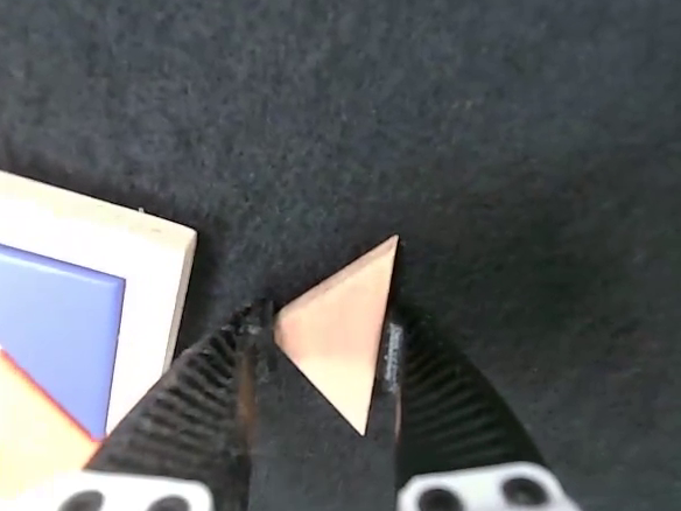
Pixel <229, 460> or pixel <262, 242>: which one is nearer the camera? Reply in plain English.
Pixel <229, 460> is closer to the camera.
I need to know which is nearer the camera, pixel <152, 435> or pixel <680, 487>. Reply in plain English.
Pretty sure it's pixel <152, 435>.
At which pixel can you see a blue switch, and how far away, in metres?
There isn't a blue switch in this view.
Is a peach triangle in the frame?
yes
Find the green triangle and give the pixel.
I can't spot any green triangle.
